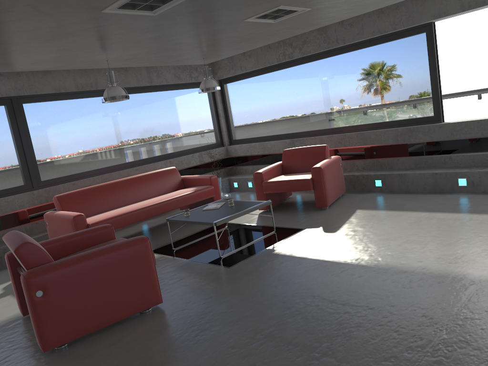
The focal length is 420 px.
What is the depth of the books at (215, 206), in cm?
579.5
